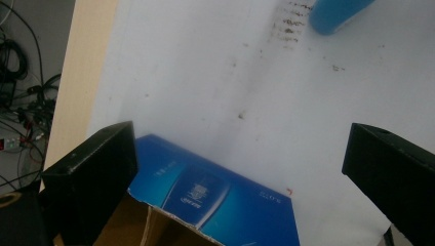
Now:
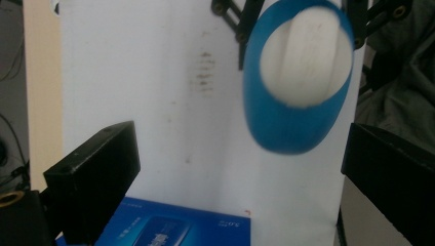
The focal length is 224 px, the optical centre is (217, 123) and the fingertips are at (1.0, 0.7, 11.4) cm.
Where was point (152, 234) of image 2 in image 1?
[191, 182]
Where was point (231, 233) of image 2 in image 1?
[271, 208]
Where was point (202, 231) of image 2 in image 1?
[242, 196]
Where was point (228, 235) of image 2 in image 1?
[268, 209]
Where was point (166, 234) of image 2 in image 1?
[206, 187]
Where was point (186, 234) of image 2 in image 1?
[226, 194]
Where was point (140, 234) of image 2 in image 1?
[177, 178]
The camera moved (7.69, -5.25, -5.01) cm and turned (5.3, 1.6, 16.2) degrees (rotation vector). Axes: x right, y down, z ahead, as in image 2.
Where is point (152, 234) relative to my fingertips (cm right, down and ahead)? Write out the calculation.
Match in image 1: (191, 182)
Lens distortion: small
With the camera's turn undone = (191, 182) rotated by (-5.3, -1.6, -16.2) degrees = (205, 211)
Disparity in x = 205 − 152 = 53 px
Pixels from centre = 205 − 217 = -12 px
Depth = (focal length × move right − pixels from centre × move ahead) ÷ disparity = (224 × 7.69 − (-12) × (-5.01)) ÷ 53 = (1722.56 − 60.12) ÷ 53 = 1662.44 ÷ 53 = 31.4 cm
Right of the camera ≈ -9.2 cm
Down from the camera ≈ 15.8 cm
Offset = (right, down, depth) − fingertips = (-9.2, 15.8, 31.4) − (1.0, 0.7, 11.4) = (-10.2, 15.1, 20.0) cm
If I closed now, would that point be between the fingertips? no
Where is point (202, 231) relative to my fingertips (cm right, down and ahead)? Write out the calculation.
Match in image 1: (242, 196)
Lens distortion: small
With the camera's turn undone = (242, 196) rotated by (-5.3, -1.6, -16.2) degrees = (259, 210)
Disparity in x = 259 − 202 = 57 px
Pixels from centre = 259 − 217 = 42 px
Depth = (focal length × move right − pixels from centre × move ahead) ÷ disparity = (224 × 7.69 − 42 × (-5.01)) ÷ 57 = (1722.56 − (-210.42)) ÷ 57 = 1932.98 ÷ 57 = 33.9 cm
Right of the camera ≈ -2.3 cm
Down from the camera ≈ 16.5 cm
Offset = (right, down, depth) − fingertips = (-2.3, 16.5, 33.9) − (1.0, 0.7, 11.4) = (-3.3, 15.8, 22.5) cm
If I closed now, would that point be between the fingertips? no
